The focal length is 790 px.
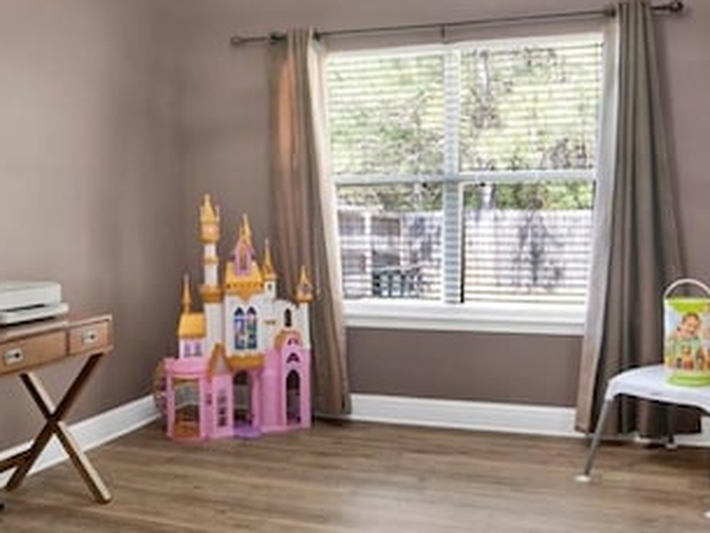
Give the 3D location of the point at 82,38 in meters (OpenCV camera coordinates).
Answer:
(-1.34, -1.12, 3.75)

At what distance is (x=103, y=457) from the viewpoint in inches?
146

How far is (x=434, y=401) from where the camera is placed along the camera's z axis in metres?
4.28

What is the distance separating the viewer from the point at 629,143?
3792mm

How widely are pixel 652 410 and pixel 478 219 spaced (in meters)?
1.27

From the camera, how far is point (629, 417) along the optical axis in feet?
12.8

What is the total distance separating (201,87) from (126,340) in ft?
5.05

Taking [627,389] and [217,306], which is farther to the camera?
[217,306]

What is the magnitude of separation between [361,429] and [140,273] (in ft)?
4.77

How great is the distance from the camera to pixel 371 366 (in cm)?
438

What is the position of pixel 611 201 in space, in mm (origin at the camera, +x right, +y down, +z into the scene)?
(1236, -321, 3852)

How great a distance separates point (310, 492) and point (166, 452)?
88 centimetres

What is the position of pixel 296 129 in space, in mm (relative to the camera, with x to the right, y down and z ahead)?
(-325, -759, 4281)

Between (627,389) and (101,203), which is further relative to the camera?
(101,203)

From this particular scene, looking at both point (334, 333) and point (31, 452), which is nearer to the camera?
point (31, 452)

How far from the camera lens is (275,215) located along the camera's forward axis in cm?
438

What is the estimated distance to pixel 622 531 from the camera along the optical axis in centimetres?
288

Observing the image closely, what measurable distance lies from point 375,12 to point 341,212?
112 cm

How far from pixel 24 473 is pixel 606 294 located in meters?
2.75

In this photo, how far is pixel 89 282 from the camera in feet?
12.6

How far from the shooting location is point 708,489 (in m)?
3.28
